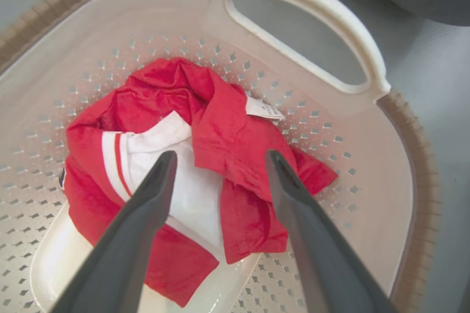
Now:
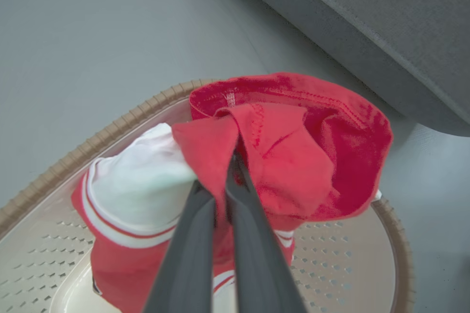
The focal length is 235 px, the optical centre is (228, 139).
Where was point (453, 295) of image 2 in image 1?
[466, 204]
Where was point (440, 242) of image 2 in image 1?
[452, 151]
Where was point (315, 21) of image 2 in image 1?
out of view
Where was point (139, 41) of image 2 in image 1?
out of view
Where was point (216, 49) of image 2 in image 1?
out of view
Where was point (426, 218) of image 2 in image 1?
[436, 127]
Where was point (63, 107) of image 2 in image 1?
out of view
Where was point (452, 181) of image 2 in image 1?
[465, 85]
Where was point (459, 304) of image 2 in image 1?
out of view
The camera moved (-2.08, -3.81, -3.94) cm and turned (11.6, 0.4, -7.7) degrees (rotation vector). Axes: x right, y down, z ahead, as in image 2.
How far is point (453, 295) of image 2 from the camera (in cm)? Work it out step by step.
In image 1: (466, 204)
Lens distortion: too large to triangulate
Depth ≈ 33.8 cm
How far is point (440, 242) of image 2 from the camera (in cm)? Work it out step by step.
In image 1: (452, 151)
Lens distortion: too large to triangulate
Depth ≈ 36.7 cm
